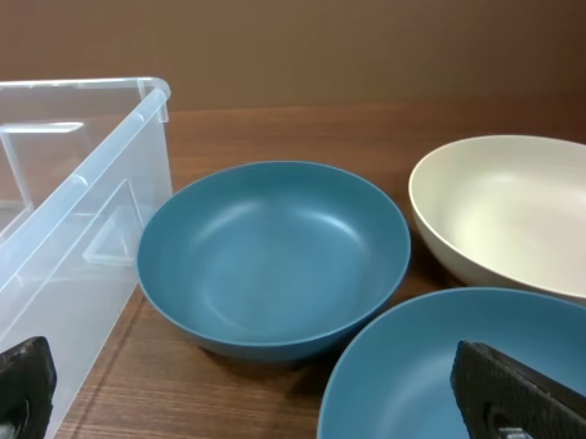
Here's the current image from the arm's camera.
**Question:** Measured directly from the gripper's fingertips, is the cream bowl located at (x=546, y=215) more than 800mm away?
**Answer:** No

**Question:** Which direction should the gripper move sideways to line up with the container located at (x=28, y=160)?
**Answer:** left

**Question:** The container located at (x=28, y=160) is fixed in place; which horizontal direction should the blue bowl located at (x=274, y=245) be shifted to reach it?
**Answer:** left

